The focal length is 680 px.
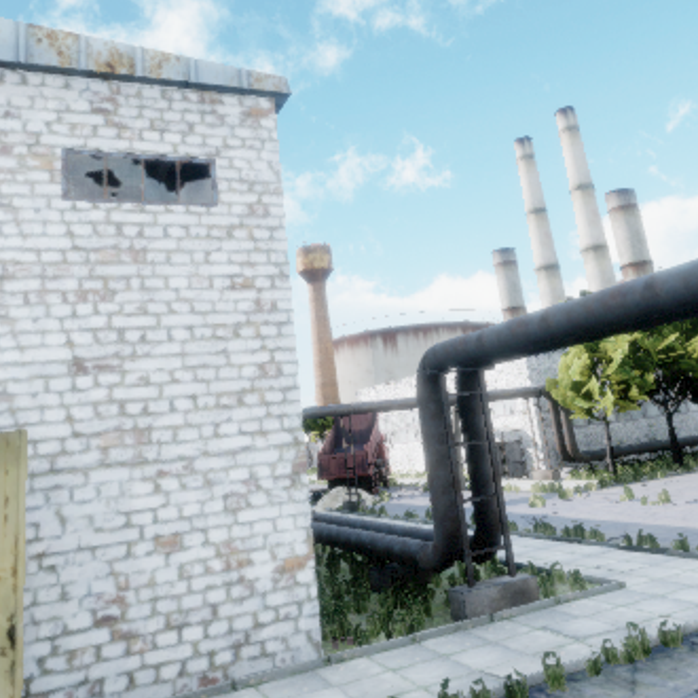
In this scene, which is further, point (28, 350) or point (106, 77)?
point (106, 77)

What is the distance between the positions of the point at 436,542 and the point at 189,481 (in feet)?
17.7

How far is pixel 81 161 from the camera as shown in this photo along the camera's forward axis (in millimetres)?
16916

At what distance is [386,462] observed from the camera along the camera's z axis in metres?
49.0

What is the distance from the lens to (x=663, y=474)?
35467mm

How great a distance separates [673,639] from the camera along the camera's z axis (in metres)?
11.3

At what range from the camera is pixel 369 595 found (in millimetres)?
16741

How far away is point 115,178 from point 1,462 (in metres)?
9.64

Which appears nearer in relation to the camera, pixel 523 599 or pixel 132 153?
pixel 132 153

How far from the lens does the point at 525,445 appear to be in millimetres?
44307

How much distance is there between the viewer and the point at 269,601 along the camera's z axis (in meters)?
12.7

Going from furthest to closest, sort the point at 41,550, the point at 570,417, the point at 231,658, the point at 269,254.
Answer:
the point at 570,417
the point at 269,254
the point at 231,658
the point at 41,550

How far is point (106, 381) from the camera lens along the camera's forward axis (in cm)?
1211

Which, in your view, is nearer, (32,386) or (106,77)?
(32,386)

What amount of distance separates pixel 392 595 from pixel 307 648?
342 cm

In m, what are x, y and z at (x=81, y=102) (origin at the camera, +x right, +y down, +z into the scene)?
(-5.20, -4.83, 12.57)

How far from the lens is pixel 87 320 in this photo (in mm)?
12111

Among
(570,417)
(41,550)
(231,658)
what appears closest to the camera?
(41,550)

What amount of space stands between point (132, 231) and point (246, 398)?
3825 millimetres

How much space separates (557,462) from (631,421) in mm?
6973

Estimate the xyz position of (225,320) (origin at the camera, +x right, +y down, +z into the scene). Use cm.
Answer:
(-238, -64, 1311)

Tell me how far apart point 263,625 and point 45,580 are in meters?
3.69

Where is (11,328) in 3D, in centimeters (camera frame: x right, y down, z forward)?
(-573, -43, 1161)
